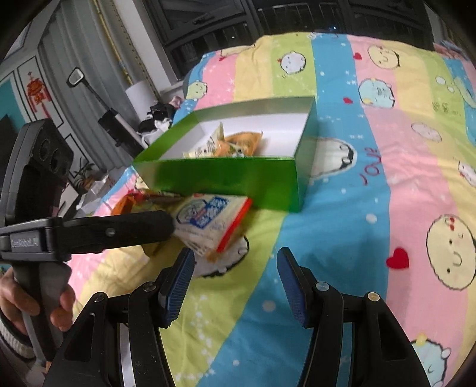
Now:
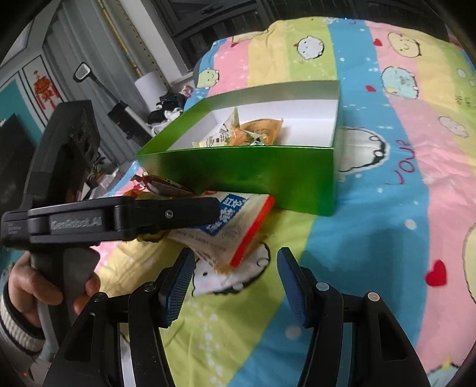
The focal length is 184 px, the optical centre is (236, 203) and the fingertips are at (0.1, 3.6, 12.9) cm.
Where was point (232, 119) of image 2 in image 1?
[218, 133]
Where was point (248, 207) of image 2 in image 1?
[231, 207]
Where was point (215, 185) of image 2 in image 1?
[203, 189]
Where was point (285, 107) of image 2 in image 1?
[265, 120]
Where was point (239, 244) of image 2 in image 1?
[223, 236]
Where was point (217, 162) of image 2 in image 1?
[204, 170]
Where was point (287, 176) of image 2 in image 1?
[262, 182]
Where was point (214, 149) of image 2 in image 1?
[201, 160]
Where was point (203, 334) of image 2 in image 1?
[194, 312]
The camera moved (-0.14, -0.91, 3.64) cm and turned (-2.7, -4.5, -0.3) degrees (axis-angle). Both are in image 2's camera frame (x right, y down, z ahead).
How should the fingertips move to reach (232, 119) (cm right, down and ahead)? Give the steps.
Match in image 1: (218, 133)
Lens distortion: small
Without the rotation = (218, 133) rotated by (2.7, 4.5, 0.3) degrees = (233, 123)
Shift in y = 123 − 119 = 4 px, too small to triangulate
Estimated depth ≈ 20.8 cm
Right of the camera ≈ -0.5 cm
Down from the camera ≈ -10.3 cm
From the fingertips = (right, down, depth) − fingertips = (-0.5, -10.3, 20.8) − (0.1, 3.6, 12.9) = (-0.6, -13.9, 7.9) cm
Is that point where the fingertips would close? no
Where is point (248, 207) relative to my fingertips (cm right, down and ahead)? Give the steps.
Match in image 1: (231, 207)
Lens distortion: small
Without the rotation = (231, 207) rotated by (2.7, 4.5, 0.3) degrees = (245, 198)
Shift in y = 198 − 207 = -9 px, too small to triangulate
Estimated depth ≈ 15.7 cm
Right of the camera = (x − centre x) × depth / focal length = (248 − 236) × 15.7 / 184 = 1.0 cm
Down from the camera = (y − centre y) × depth / focal length = (207 − 203) × 15.7 / 184 = 0.3 cm
From the fingertips = (right, down, depth) − fingertips = (1.0, 0.3, 15.7) − (0.1, 3.6, 12.9) = (0.9, -3.3, 2.8) cm
Is that point where the fingertips would close? no
